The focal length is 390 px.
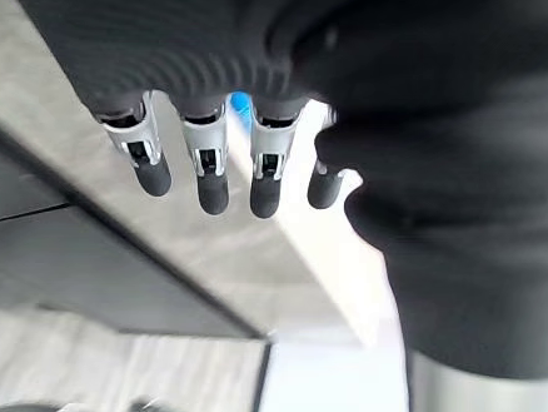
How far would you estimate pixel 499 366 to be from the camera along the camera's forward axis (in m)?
0.088

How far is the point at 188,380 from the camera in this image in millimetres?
1224

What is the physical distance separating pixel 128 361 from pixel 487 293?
111.2 centimetres

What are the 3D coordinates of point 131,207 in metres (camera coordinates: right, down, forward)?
(-0.171, 0.002, 0.470)

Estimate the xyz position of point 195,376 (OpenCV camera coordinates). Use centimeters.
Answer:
(-26.5, 57.9, 126.0)

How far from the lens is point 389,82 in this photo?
0.065 metres

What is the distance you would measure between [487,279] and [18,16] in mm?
324

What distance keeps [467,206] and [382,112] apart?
21mm

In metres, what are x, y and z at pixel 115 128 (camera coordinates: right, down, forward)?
(-0.055, -0.026, 0.139)

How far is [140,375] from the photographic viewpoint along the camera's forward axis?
1.048 metres

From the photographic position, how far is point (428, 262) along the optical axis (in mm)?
76

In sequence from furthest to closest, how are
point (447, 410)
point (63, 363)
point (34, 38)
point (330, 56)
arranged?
1. point (63, 363)
2. point (34, 38)
3. point (447, 410)
4. point (330, 56)

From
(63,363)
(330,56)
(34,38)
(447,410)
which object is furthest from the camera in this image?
(63,363)

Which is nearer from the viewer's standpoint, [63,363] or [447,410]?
[447,410]

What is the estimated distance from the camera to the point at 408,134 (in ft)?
0.219

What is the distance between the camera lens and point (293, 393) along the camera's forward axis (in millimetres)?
1530

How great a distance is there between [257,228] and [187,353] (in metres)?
0.944

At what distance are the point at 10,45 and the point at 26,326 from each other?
0.702 metres

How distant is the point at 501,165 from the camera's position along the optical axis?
59 millimetres

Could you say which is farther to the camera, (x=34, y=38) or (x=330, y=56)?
(x=34, y=38)

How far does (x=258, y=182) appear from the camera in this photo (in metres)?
0.180

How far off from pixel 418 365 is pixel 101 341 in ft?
3.370

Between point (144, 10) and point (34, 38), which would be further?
point (34, 38)
